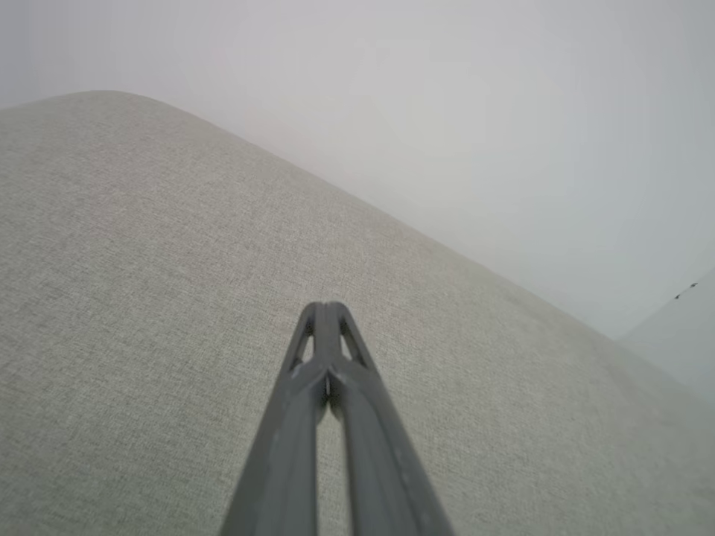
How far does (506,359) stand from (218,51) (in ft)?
1.931

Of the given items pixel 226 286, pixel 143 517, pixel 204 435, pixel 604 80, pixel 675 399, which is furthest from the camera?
pixel 604 80

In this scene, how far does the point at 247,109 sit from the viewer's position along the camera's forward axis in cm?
59.7

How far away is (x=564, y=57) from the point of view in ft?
1.844

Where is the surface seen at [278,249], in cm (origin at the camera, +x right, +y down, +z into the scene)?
(-6.4, -1.6, 29.8)

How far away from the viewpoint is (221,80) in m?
0.576

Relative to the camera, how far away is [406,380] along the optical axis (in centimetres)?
25.7

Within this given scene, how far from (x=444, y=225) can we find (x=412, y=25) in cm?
32.6

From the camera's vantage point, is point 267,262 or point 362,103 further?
point 362,103

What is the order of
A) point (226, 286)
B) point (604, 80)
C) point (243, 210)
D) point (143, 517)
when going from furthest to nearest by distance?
point (604, 80) > point (243, 210) > point (226, 286) > point (143, 517)

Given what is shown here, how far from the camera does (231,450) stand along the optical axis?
17.2 cm

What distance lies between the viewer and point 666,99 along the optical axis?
0.588m

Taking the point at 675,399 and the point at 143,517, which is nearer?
the point at 143,517

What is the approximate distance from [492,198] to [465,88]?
0.193m

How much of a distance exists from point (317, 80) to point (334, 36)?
0.064 metres

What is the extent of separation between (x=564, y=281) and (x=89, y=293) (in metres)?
0.808

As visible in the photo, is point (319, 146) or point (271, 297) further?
point (319, 146)

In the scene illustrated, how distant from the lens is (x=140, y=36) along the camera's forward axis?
543 millimetres

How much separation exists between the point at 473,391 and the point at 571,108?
529mm

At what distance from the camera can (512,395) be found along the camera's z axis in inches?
11.98

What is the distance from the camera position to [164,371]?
0.181 metres

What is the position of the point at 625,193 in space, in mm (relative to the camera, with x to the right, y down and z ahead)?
(470, -132, 668)

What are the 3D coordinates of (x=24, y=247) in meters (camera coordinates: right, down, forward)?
(-0.192, -0.012, 0.192)
